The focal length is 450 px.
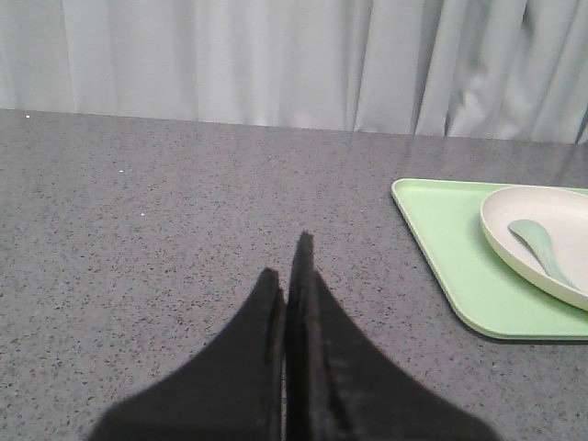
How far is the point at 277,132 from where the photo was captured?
0.725 meters

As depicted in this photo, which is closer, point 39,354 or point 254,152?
point 39,354

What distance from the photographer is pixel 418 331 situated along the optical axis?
37.6 cm

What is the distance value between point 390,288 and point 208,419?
0.380 metres

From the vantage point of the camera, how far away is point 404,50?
701 mm

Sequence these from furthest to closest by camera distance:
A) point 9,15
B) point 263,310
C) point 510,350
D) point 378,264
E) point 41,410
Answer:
point 9,15 > point 378,264 > point 510,350 > point 41,410 > point 263,310

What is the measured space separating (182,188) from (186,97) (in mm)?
233

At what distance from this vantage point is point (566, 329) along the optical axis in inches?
15.49

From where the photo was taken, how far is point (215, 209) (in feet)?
1.661

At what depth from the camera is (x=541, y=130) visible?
0.815 meters

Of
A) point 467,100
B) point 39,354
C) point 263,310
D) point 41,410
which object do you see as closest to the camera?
point 263,310

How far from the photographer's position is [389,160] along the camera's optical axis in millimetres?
679

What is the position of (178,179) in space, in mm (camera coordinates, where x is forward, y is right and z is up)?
(557, -143, 25)

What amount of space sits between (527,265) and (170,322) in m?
0.326

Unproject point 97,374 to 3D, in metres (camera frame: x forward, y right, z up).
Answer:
(0.311, -0.135, -0.119)

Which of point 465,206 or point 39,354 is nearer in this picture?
point 39,354

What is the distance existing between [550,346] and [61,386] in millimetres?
376

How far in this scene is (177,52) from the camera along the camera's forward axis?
677 millimetres

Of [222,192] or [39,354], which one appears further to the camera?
[222,192]

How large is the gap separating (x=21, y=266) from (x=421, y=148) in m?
0.575

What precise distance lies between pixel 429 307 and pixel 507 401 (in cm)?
9.7

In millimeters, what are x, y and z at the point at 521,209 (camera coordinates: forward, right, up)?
(557, 278, -11)

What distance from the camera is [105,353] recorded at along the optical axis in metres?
0.327
